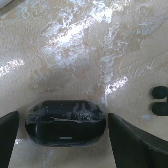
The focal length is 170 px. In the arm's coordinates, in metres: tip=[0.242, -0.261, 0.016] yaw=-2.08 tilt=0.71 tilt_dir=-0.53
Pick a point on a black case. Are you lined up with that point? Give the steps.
Black case: at (66, 123)
Spot straight below the gripper: (62, 115)
Error right in the picture ≈ 0.003 m
Error up in the picture ≈ 0.001 m
Picture right, in the arm's axes = (cos(yaw), sin(yaw)) = (cos(-2.08), sin(-2.08)) = (-0.487, -0.873)
Picture up, in the arm's axes = (-sin(yaw), cos(yaw)) = (0.873, -0.487)
Move = error right * picture right + error up * picture up = 0.003 * (-0.487, -0.873) + 0.001 * (0.873, -0.487) = (-0.001, -0.003) m
Target = tip + move = (0.242, -0.261) + (-0.001, -0.003) = (0.241, -0.264) m
Length of the move = sqrt((-0.001)^2 + (-0.003)^2) = 0.003 m
Lined up (within 0.02 m)? 0.003 < 0.02, so yes
